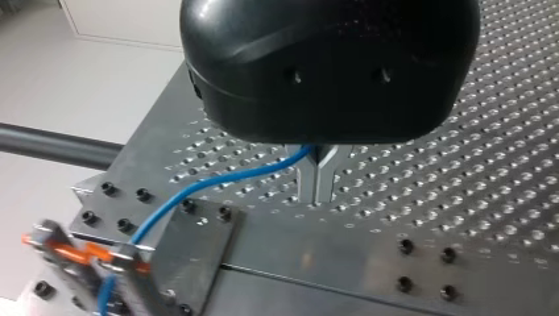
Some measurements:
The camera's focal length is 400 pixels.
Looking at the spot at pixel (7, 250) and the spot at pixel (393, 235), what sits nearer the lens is the spot at pixel (393, 235).
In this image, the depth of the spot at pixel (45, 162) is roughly 132.1 centimeters.
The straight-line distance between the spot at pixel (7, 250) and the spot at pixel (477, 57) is 122.9 centimeters.
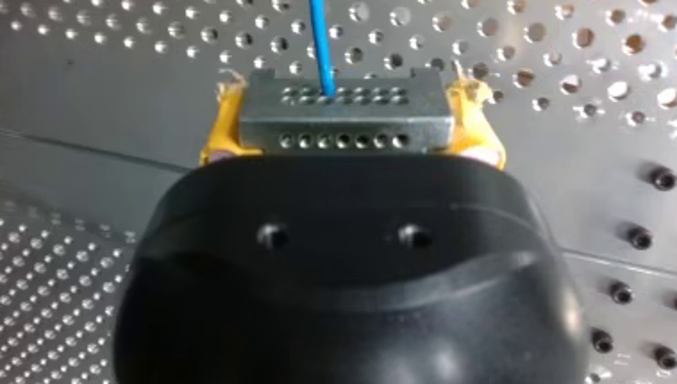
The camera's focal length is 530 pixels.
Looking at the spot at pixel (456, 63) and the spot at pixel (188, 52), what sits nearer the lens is the spot at pixel (456, 63).
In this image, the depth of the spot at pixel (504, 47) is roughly 24.5 centimeters.
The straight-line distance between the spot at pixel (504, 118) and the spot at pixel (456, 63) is 3.5 centimeters.
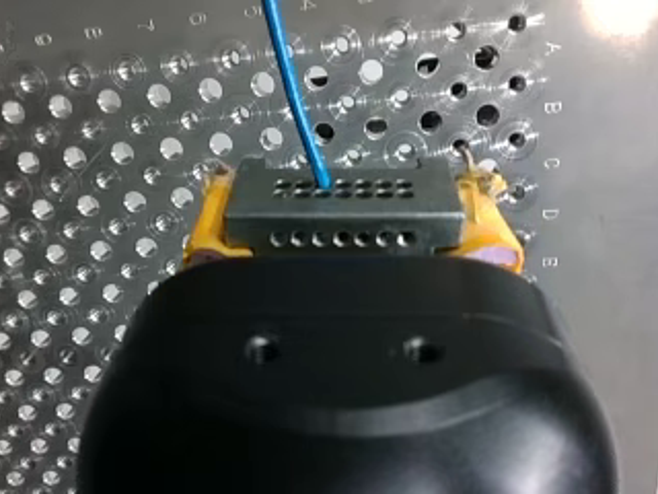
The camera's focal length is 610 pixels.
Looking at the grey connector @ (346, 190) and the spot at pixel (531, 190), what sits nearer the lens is the grey connector @ (346, 190).
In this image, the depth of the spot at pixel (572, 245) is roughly 25.1 centimeters.
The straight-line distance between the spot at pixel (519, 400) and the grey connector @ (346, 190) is 6.9 centimeters.
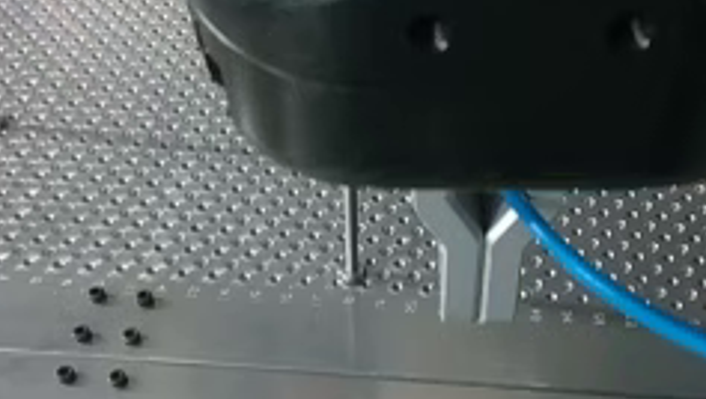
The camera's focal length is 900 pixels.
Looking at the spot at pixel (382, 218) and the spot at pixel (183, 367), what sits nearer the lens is the spot at pixel (183, 367).
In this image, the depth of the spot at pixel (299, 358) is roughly 54.6 centimeters.
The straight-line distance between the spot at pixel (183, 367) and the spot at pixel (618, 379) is 26.0 centimeters.
